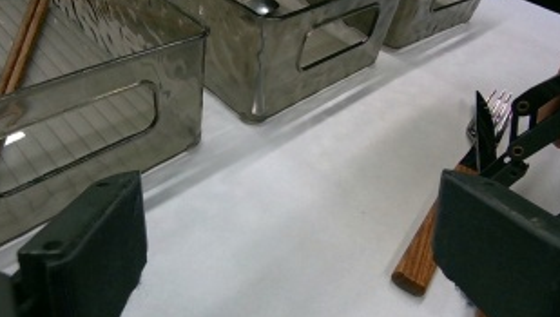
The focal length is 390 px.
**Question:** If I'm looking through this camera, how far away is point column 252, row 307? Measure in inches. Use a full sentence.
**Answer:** Point column 252, row 307 is at a depth of 7 in.

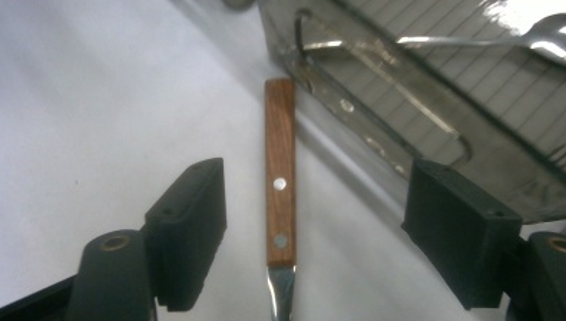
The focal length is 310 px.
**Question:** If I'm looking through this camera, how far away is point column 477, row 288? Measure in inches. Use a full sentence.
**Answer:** Point column 477, row 288 is at a depth of 3 in.

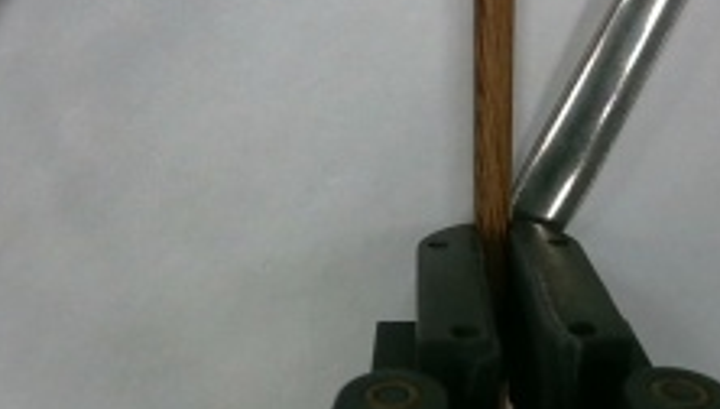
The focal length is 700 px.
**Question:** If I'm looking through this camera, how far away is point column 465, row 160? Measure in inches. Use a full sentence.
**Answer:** Point column 465, row 160 is at a depth of 4 in.

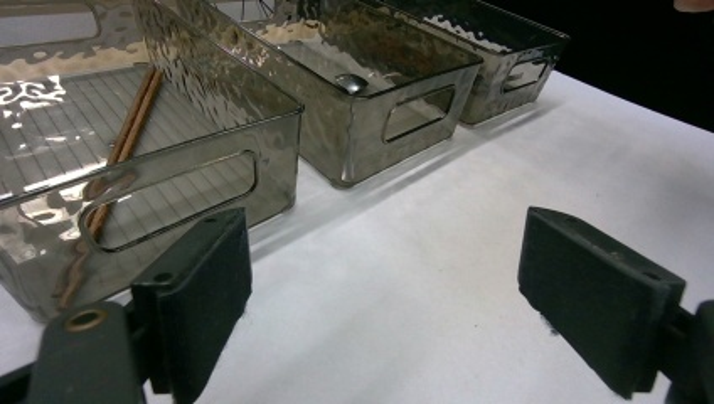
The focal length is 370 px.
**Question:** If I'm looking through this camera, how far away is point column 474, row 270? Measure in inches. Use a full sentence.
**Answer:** Point column 474, row 270 is at a depth of 9 in.

